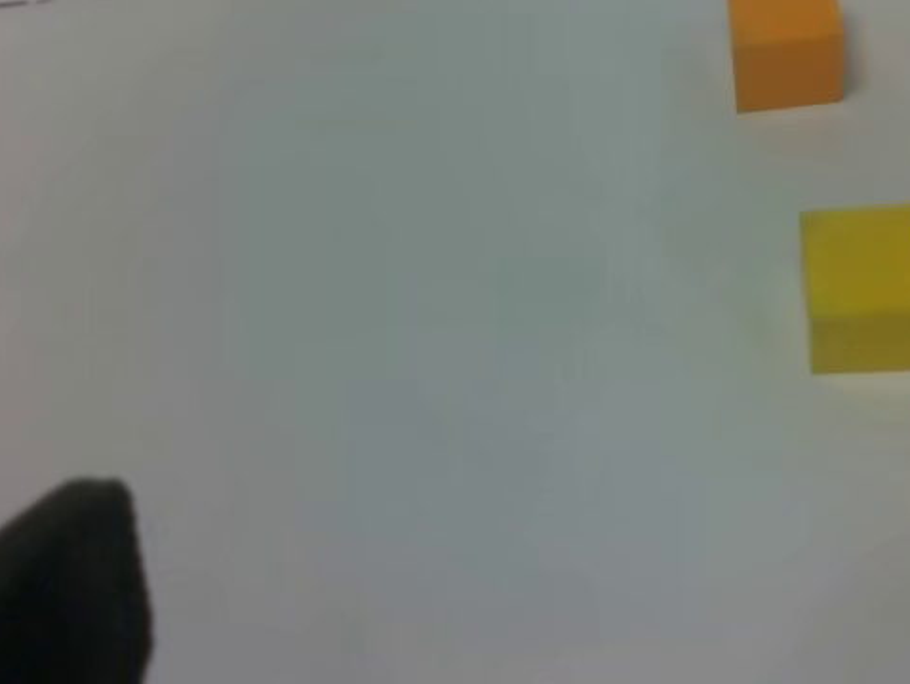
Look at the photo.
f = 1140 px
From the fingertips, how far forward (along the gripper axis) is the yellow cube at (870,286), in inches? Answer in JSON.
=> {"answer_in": 8.9}
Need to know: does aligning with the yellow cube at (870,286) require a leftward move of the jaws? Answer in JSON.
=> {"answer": false}
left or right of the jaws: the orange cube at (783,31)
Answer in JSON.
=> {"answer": "right"}
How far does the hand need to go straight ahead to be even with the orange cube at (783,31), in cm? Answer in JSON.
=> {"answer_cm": 32.6}
